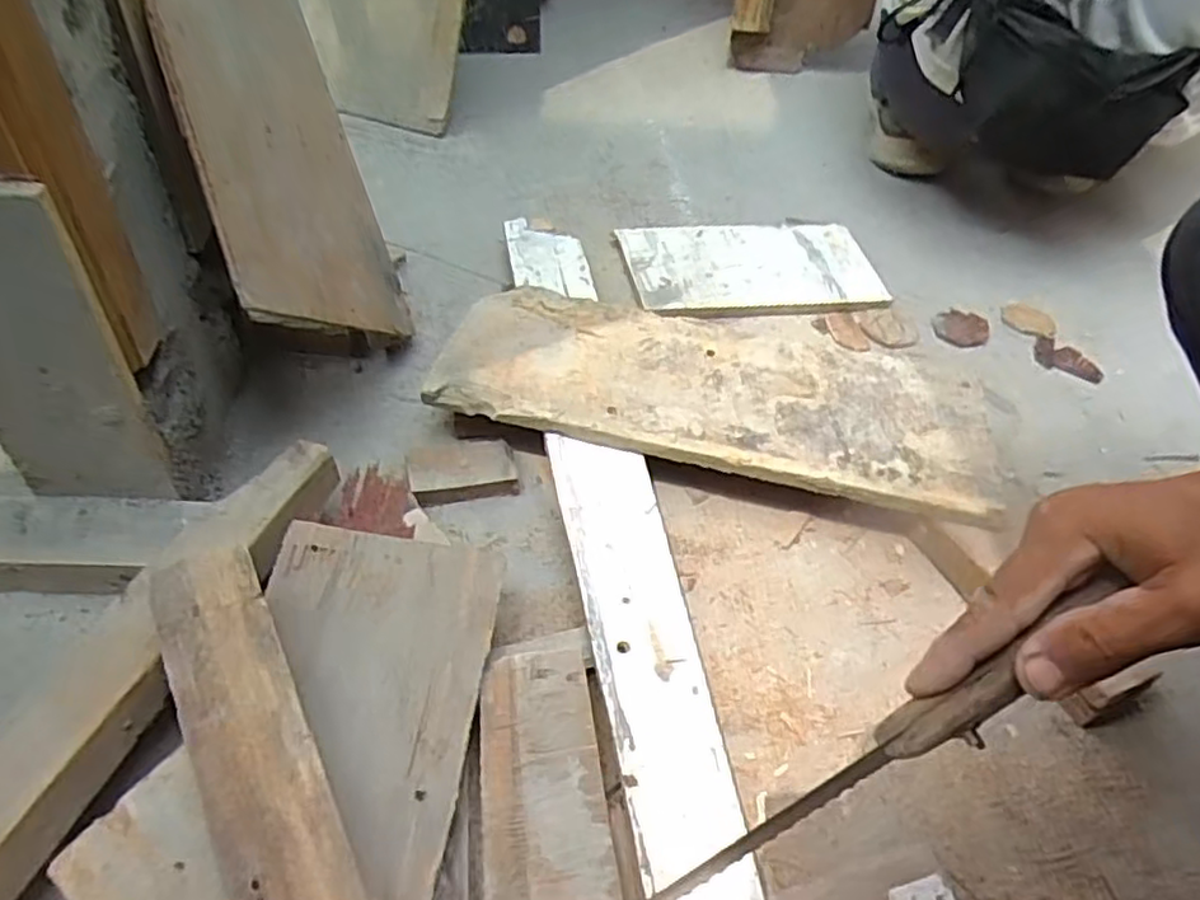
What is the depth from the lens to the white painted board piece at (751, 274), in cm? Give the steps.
Opposite edges: (627, 271), (872, 266)
True size across the line of sight ≈ 28.1 cm
Size in pixels = √((872 - 627)² + (271 - 266)²) = 245 px
Focal length ≈ 820 px
Distance = focal length × true size / size in pixels = 820 × 28.1 / 245 = 94.0 cm
